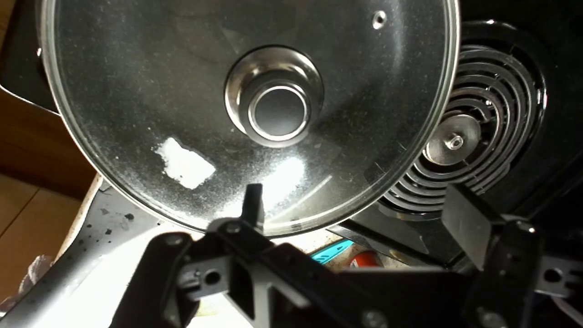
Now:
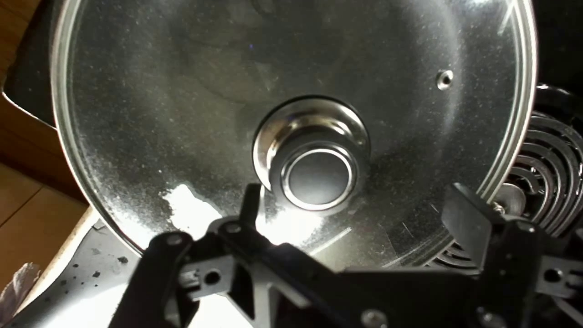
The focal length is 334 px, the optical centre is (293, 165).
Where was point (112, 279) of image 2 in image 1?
[122, 235]
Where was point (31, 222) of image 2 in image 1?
[34, 223]
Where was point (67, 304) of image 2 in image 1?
[87, 260]
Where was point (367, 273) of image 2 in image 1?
on the gripper
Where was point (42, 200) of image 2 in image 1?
[40, 201]
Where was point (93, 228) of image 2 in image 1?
[99, 190]
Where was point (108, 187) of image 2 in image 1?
[107, 149]
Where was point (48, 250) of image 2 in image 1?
[56, 248]
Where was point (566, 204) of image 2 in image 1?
[517, 127]
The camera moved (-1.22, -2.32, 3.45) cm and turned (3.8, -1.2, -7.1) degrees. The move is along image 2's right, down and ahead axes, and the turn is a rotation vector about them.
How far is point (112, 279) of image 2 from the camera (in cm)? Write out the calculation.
In image 1: (122, 235)
Lens distortion: small
With the camera's turn undone = (122, 235) rotated by (-3.8, 1.2, 7.1) degrees = (120, 236)
Shift in y = 236 - 279 = -43 px
Pixels from centre = 236 - 165 = 71 px
Depth = (focal length · move down - pixels from centre · move ahead) / shift = (334 · (-2.32) - 71 · 3.45) / (-43) = (-774.88 - 244.95) / (-43) = -1019.83 / (-43) = 23.7 cm
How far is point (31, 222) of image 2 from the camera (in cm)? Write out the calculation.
In image 1: (34, 223)
Lens distortion: small
With the camera's turn undone = (34, 223) rotated by (-3.8, 1.2, 7.1) degrees = (36, 213)
Shift in y = 213 - 222 = -9 px, too small to triangulate
Depth by eye ≈ 105.4 cm
